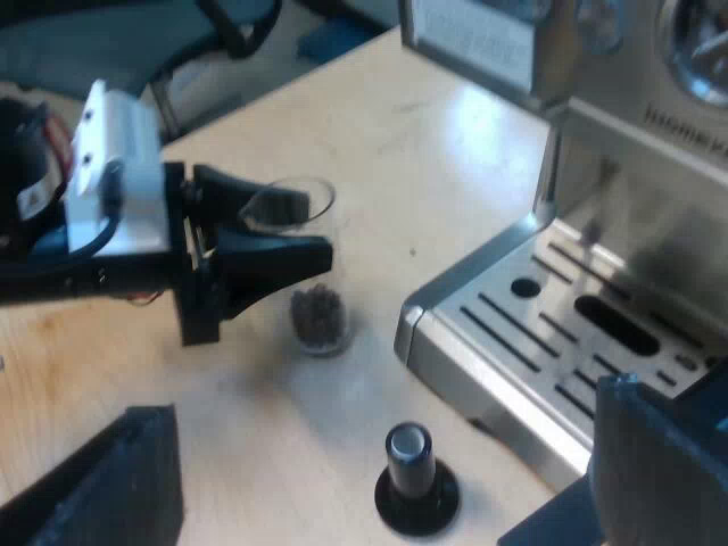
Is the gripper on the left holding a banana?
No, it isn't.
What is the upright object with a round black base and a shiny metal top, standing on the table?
It looks like a coffee tamper standing on its base.
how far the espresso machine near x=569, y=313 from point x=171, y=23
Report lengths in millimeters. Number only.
1249
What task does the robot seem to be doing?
Making coffee
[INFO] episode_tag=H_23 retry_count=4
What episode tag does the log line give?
H_23
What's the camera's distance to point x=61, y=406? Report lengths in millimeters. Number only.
496
